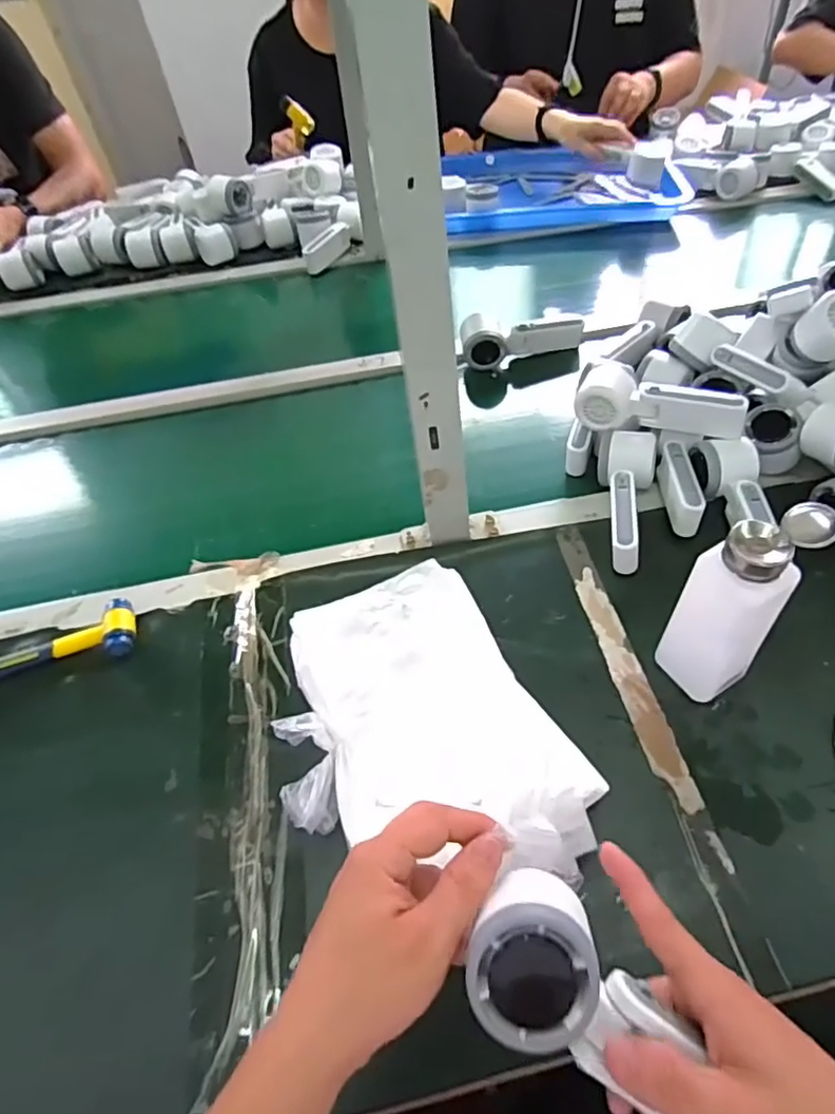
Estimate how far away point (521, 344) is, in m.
0.804
